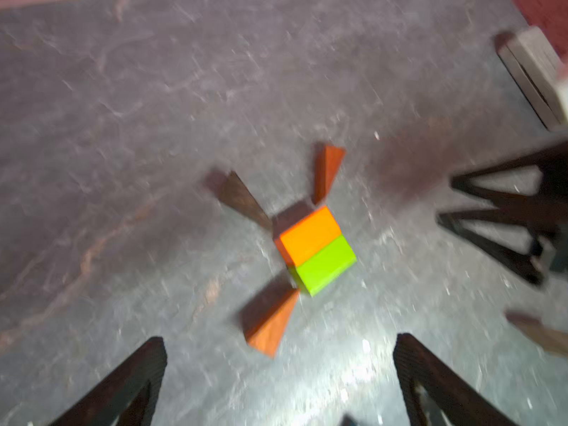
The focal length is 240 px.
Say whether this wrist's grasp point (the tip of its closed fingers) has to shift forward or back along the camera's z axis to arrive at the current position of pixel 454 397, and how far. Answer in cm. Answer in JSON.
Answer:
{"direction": "back", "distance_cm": 3.0}

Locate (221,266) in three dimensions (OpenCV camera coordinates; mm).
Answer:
(-63, 50, 239)

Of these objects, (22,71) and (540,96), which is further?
(540,96)

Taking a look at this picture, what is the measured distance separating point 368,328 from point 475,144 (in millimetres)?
308

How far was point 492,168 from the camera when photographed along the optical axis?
21.1 cm

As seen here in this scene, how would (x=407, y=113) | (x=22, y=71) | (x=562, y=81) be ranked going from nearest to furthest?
(x=22, y=71) → (x=407, y=113) → (x=562, y=81)

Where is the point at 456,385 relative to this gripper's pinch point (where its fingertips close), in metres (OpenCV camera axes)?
(0.050, -0.004, -0.027)

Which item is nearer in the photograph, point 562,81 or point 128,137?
point 128,137

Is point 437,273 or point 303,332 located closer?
point 303,332

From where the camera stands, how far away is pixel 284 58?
31.6cm

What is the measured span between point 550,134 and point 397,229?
0.36 metres

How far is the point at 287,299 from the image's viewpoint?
22.6 centimetres

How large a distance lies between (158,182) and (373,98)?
0.971ft

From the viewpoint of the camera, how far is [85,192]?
0.735 feet

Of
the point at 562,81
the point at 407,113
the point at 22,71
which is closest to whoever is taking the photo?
the point at 22,71

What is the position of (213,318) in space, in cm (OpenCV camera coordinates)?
(-6.7, 9.4, 22.6)

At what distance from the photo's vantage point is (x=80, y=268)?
0.21 metres

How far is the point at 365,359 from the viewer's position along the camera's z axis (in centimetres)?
25.2

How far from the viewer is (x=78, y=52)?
0.25m

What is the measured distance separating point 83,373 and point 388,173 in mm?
366

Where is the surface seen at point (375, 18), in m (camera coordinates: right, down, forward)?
(0.142, -0.285, 0.374)

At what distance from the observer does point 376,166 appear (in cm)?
31.1

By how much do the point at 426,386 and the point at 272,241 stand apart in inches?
7.50

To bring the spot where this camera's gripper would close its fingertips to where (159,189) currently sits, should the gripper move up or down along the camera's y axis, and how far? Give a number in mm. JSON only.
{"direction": "up", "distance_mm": 73}

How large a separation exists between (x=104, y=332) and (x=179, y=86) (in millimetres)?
245

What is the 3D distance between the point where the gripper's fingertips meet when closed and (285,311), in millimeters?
124

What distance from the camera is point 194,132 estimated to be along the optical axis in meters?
0.26
